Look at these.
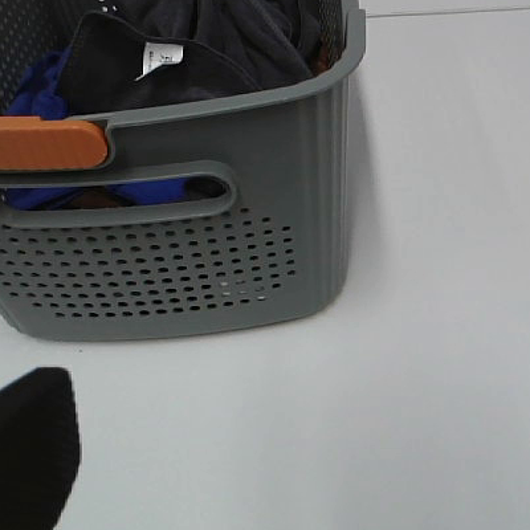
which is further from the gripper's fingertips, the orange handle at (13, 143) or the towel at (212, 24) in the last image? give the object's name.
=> towel
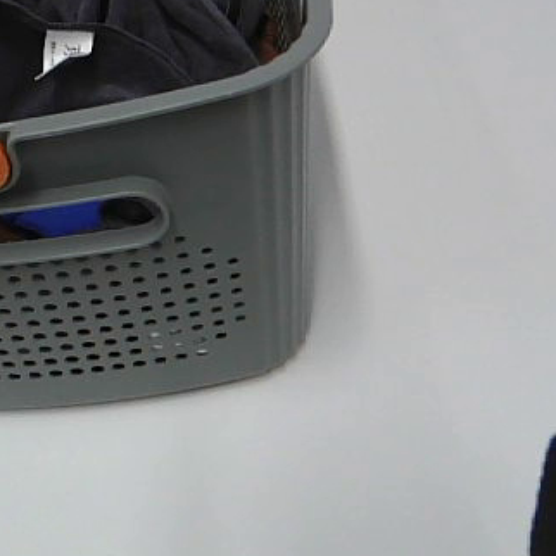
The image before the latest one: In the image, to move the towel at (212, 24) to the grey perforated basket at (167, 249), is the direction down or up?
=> down
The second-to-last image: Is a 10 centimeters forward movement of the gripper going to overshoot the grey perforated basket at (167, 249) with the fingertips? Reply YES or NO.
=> NO
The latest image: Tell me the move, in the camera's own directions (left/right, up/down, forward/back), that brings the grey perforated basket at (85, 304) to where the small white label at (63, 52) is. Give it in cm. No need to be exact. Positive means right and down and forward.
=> -2, -13, 8
